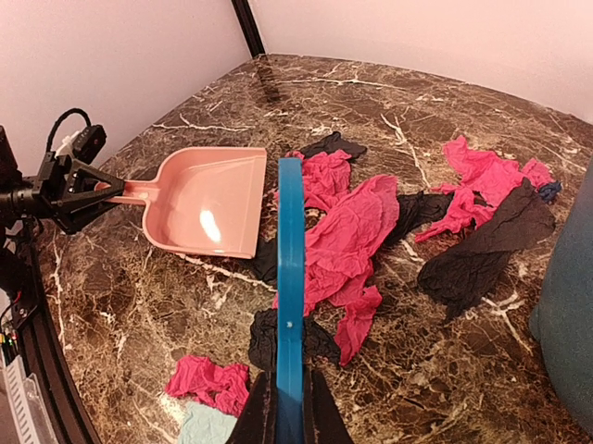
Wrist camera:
Q1. In terms of depth, which comes first from the camera: the spot at pixel (149, 418) or the spot at pixel (487, 21)?
A1. the spot at pixel (149, 418)

Q2. distance camera the spot at pixel (532, 187)
A rough figure will do.
A2. 22 centimetres

Q3. Tell me how far it is between the spot at pixel (487, 21) and the spot at pixel (152, 428). A rough figure will do.
A3. 68 centimetres

Q4. the camera and the spot at pixel (152, 428) more than 10 centimetres apart? Yes or no?
A4. yes

Q5. What's the camera's distance to the spot at pixel (534, 203)? A rough figure will do.
A5. 22 centimetres

Q6. Work out which of the spot at pixel (361, 168) and the spot at pixel (226, 277) is closer to the camera.
A6. the spot at pixel (226, 277)

